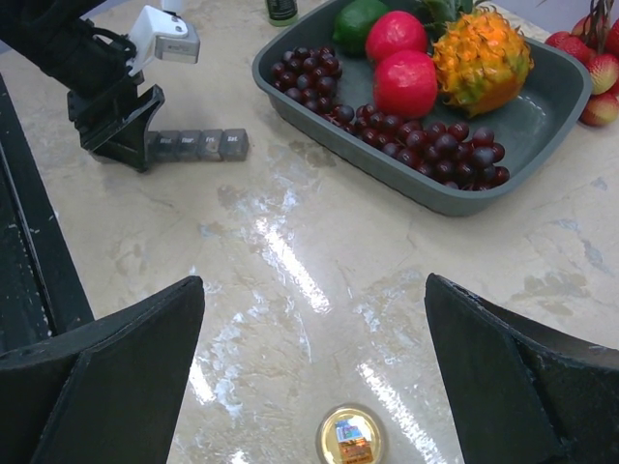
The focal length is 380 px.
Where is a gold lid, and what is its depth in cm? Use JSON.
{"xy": [351, 437], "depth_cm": 22.8}
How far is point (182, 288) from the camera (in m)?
0.13
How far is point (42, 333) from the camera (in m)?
0.38
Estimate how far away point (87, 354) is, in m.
0.08
